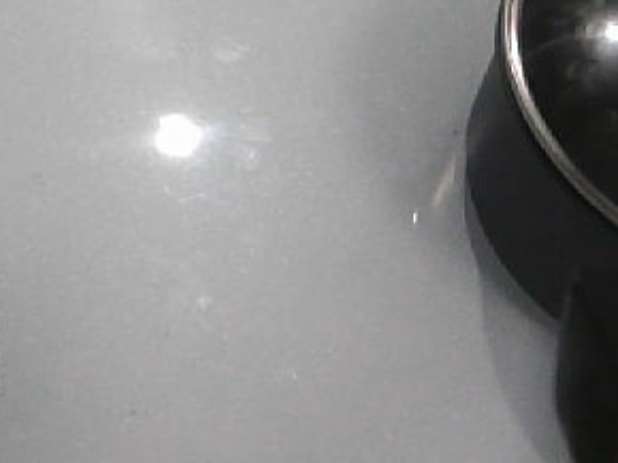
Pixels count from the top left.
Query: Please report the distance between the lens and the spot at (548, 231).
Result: Close to 14.0 in.
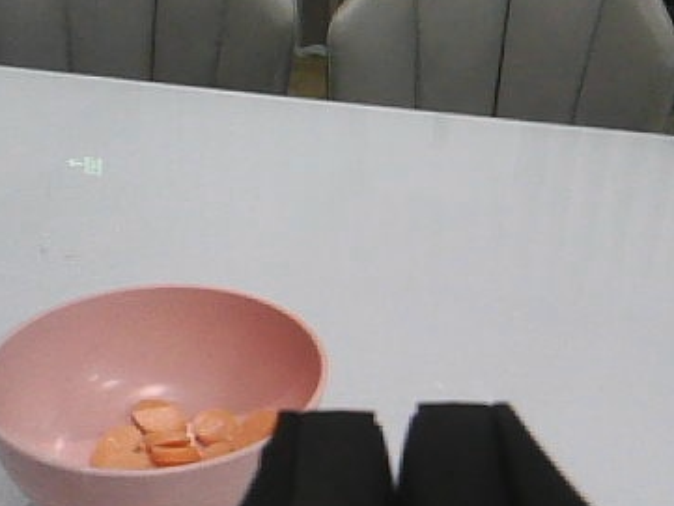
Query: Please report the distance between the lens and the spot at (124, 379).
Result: Close to 16.8 in.
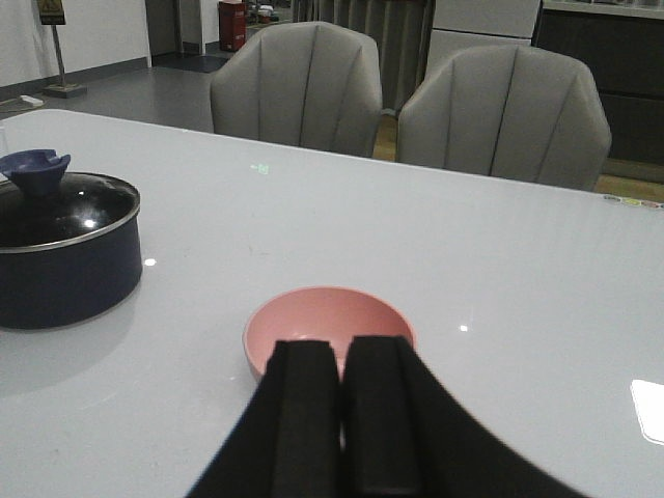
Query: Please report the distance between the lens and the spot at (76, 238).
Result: Close to 17.7 in.
